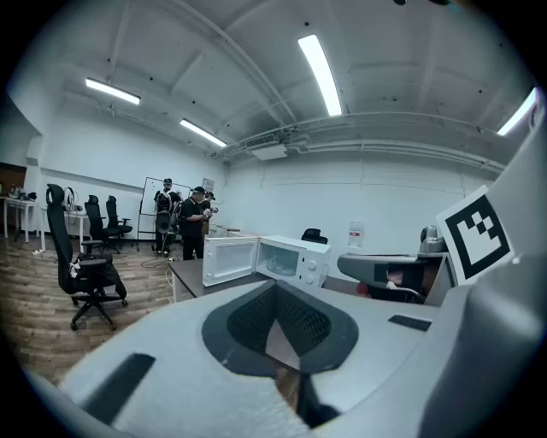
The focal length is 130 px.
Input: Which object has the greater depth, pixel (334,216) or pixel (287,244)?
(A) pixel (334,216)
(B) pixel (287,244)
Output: (A)
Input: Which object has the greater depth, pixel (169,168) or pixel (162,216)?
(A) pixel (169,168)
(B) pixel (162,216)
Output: (A)
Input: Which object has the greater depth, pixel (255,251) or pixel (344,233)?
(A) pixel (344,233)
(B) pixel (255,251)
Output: (A)
